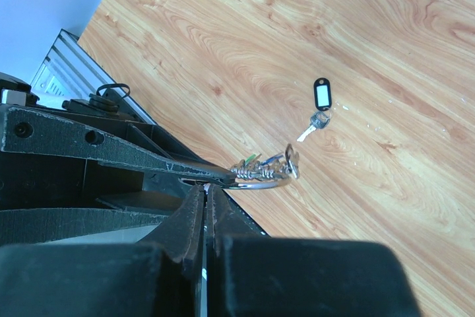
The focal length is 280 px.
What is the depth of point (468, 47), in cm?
34.0
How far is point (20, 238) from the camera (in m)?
0.14
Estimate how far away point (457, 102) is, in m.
0.34
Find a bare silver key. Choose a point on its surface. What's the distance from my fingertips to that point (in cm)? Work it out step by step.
Where the fingertips would meet: at (193, 191), depth ≈ 14.9 cm
Bare silver key: at (319, 118), depth ≈ 40.7 cm
Ahead = object depth - fingertip depth = 40.7 - 14.9 = 25.8 cm
Right of the fingertips ≈ 17.1 cm
Down from the fingertips ≈ -7.3 cm
Total distance = √(ahead² + right² + down²) = √(25.8² + 17.1² + (-7.3)²) = 31.8 cm
